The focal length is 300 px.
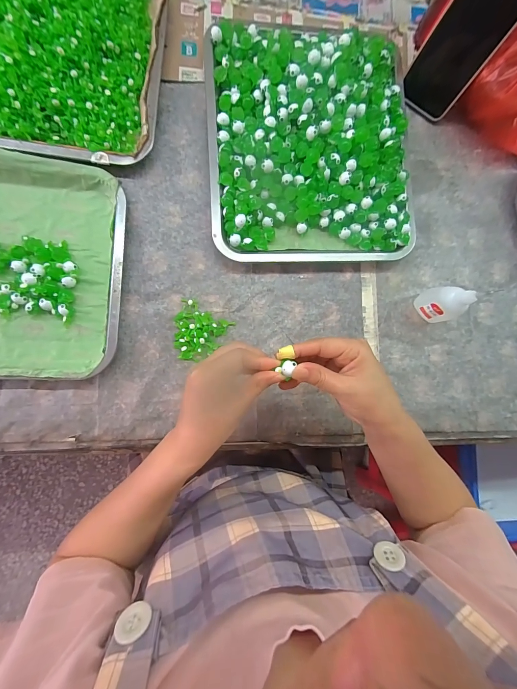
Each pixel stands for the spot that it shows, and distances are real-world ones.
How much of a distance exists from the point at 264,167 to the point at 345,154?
0.323ft

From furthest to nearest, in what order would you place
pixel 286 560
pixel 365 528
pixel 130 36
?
pixel 130 36, pixel 365 528, pixel 286 560

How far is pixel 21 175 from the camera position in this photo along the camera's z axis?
33.5 centimetres

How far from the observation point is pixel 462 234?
16.26 inches

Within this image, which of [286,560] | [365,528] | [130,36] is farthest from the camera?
[130,36]

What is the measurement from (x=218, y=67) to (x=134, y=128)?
0.414ft

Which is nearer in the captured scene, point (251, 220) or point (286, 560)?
point (286, 560)

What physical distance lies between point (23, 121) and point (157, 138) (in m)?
0.141

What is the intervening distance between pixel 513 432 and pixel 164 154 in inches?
23.22

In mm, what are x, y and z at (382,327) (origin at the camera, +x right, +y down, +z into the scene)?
(165, -23, 392)

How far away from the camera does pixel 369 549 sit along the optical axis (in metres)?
0.253

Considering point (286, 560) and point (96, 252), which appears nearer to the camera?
point (286, 560)

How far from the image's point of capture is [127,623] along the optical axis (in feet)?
0.644

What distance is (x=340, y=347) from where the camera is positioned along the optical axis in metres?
0.262

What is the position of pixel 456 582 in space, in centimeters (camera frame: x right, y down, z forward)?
(15.4, 18.6, 23.0)

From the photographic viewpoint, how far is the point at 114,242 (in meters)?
0.340

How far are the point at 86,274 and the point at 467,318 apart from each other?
49.4 centimetres

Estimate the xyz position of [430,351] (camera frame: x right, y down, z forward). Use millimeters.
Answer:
(232, 10, 399)

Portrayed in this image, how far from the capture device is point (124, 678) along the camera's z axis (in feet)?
0.555

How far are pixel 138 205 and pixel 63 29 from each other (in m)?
0.185

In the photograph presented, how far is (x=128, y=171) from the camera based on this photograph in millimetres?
358

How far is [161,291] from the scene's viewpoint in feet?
1.186

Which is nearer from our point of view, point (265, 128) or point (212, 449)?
point (212, 449)
